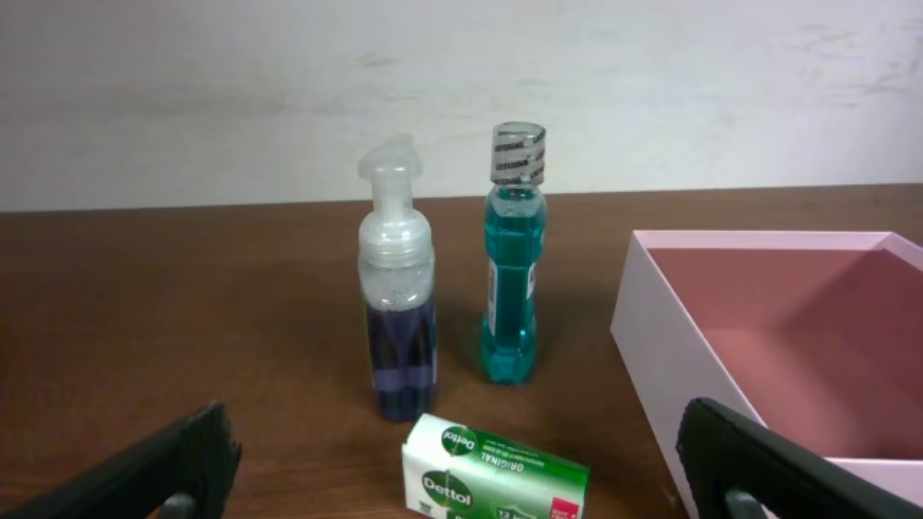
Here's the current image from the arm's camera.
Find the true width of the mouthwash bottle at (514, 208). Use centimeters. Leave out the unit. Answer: 3.3
